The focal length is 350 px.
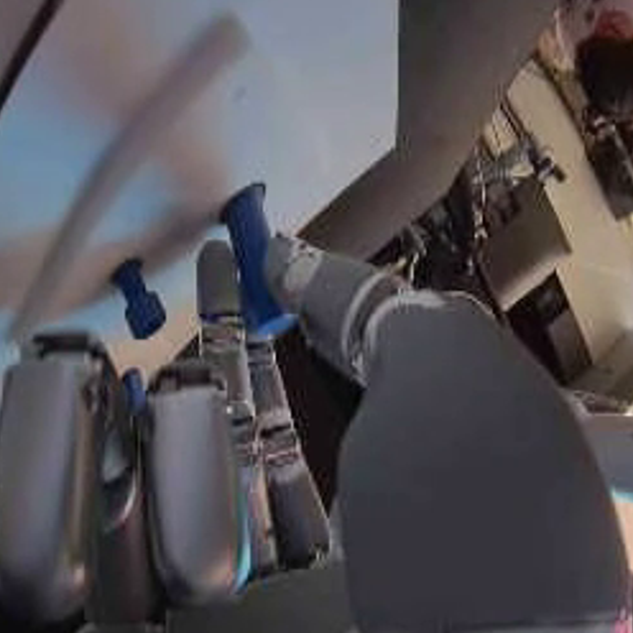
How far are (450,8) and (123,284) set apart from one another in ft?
0.52

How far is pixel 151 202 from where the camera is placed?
9.8 cm

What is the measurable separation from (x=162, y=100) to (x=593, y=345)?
327.2 centimetres

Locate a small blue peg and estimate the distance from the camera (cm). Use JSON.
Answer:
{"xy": [248, 241], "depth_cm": 12.3}

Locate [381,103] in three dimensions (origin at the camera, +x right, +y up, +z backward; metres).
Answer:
(0.031, 0.087, -0.160)

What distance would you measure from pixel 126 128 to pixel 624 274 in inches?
135.46

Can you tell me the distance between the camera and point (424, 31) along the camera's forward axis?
129 mm

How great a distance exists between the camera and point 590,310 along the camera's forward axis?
7.600ft

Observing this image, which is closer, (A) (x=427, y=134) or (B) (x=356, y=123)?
(B) (x=356, y=123)

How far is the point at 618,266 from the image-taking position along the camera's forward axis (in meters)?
2.22

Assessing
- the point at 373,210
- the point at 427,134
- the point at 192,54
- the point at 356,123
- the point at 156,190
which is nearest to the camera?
the point at 192,54

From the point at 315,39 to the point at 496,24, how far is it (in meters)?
0.14

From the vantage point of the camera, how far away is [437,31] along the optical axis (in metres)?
0.13

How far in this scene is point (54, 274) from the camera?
0.09 meters

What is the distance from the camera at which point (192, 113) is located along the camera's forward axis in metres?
0.09

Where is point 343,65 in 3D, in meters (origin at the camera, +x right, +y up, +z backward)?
(0.009, 0.074, -0.114)

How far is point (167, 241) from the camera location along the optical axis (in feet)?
0.40

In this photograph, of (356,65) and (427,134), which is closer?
(356,65)
